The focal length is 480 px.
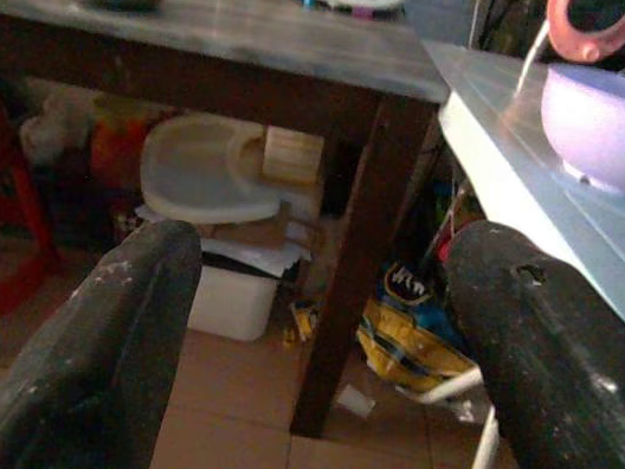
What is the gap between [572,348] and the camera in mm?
64

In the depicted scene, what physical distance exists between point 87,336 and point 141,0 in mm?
583

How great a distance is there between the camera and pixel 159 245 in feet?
0.261

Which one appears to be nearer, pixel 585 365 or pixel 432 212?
pixel 585 365

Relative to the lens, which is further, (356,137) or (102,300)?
(356,137)

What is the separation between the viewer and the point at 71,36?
20.27 inches

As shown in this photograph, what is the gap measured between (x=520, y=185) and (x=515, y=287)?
0.272 meters

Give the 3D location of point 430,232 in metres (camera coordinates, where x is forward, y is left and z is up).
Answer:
(1.108, -0.269, 0.005)

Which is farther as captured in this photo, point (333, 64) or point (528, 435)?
point (333, 64)

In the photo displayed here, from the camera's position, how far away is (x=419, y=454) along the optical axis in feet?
3.055

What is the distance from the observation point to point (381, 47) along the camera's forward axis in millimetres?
629

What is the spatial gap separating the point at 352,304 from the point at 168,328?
0.648 metres

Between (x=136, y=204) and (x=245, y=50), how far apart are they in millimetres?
705

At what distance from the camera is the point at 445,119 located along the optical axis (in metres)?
0.517

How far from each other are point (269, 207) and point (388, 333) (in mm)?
344

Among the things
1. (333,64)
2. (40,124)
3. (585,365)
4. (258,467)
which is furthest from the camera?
(40,124)

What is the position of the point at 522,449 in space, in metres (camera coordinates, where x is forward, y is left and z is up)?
(0.075, -0.032, -0.033)

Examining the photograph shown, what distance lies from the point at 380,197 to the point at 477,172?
20.6 centimetres

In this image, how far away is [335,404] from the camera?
38.29 inches

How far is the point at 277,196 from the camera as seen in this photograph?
1017 millimetres

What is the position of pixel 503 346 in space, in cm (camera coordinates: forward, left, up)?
(7.9, -3.1, -1.8)

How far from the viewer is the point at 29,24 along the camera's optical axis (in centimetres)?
50.8

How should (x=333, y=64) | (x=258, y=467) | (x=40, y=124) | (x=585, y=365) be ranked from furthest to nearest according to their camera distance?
(x=40, y=124)
(x=258, y=467)
(x=333, y=64)
(x=585, y=365)
